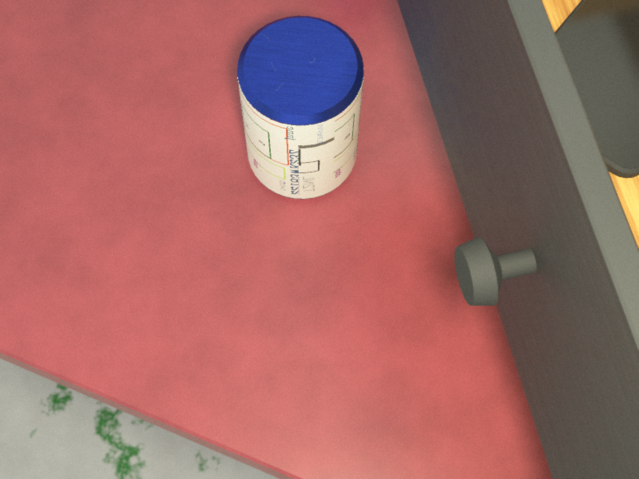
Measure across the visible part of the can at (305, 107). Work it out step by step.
Real size ≈ 7.0 cm
Opposite edges: (241, 107), (360, 107)
Size in pixels = 360 − 241 = 119 px
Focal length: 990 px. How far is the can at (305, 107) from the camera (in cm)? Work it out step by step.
Depth = focal length × real size ÷ size in pixels = 990 × 7.0 ÷ 119 = 58.2 cm
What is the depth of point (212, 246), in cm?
64.8
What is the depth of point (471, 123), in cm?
43.3
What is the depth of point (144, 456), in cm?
146.4
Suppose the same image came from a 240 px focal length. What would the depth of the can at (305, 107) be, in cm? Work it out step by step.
Depth = focal length × real size ÷ size in pixels = 240 × 7.0 ÷ 119 = 14.1 cm
